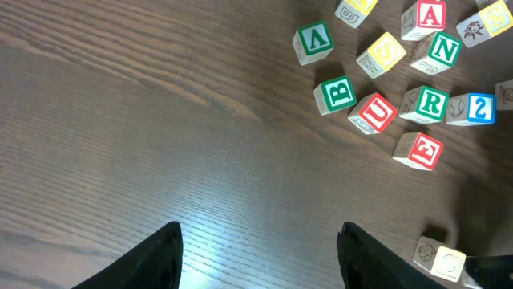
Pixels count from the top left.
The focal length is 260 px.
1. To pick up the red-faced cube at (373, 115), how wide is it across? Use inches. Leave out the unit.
1.4
